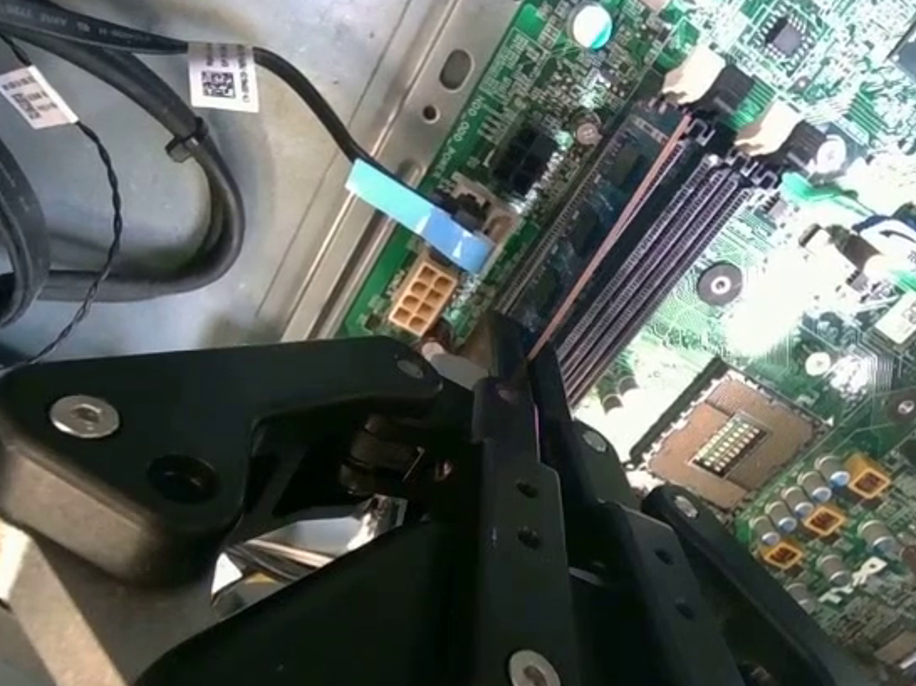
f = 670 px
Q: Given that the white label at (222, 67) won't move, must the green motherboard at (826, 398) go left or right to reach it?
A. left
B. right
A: A.
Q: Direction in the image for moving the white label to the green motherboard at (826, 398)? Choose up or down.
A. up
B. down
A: B.
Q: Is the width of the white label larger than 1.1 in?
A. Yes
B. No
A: B.
